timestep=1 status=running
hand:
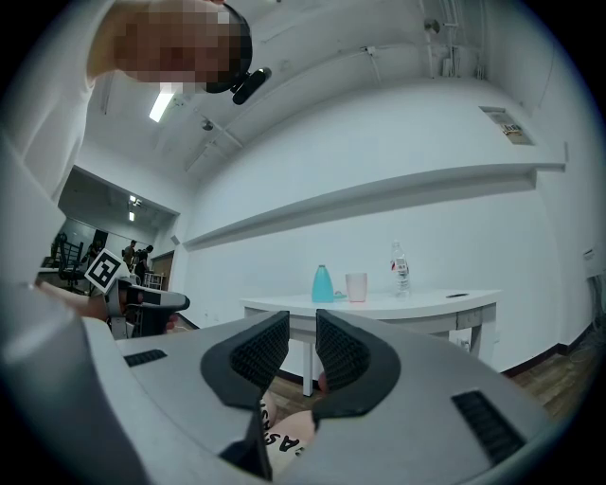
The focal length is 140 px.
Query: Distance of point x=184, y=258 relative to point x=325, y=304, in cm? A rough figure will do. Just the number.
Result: 332
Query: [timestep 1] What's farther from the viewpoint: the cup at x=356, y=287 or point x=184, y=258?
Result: point x=184, y=258
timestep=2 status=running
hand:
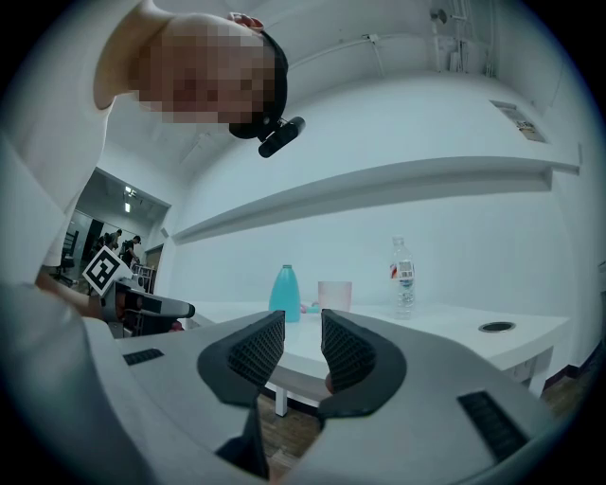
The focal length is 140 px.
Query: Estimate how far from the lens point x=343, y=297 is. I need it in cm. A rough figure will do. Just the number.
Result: 28
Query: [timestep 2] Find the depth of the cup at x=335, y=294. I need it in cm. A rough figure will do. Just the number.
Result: 28
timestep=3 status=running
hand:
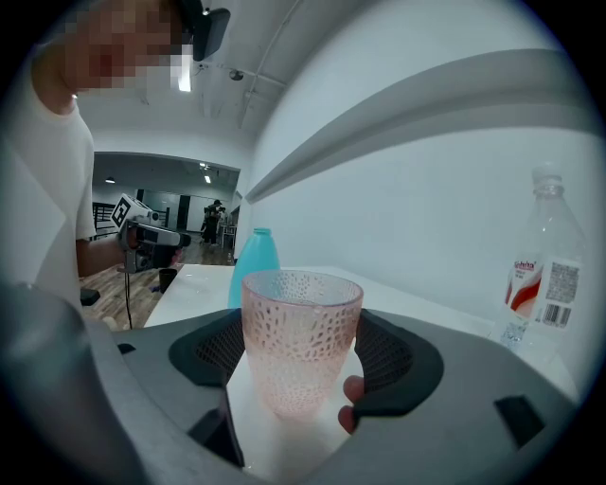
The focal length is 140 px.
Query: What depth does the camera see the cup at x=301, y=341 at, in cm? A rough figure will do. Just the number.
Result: 6
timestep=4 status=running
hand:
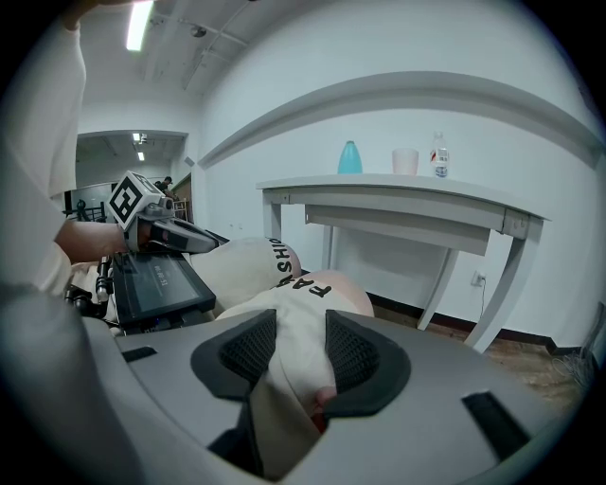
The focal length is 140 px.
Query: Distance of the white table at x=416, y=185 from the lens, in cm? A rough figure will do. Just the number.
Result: 22
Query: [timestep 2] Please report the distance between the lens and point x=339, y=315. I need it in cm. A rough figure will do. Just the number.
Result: 10
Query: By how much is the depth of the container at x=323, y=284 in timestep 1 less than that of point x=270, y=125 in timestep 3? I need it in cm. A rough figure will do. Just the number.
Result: 136
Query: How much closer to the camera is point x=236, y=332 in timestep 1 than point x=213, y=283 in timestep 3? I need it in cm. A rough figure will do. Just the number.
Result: 23
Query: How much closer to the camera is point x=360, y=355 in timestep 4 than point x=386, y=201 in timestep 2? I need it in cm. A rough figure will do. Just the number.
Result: 72
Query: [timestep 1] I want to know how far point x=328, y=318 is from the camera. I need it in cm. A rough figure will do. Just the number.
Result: 9
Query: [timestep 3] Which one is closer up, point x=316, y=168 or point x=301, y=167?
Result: point x=316, y=168
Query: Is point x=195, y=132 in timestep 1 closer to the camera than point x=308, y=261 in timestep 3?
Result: no
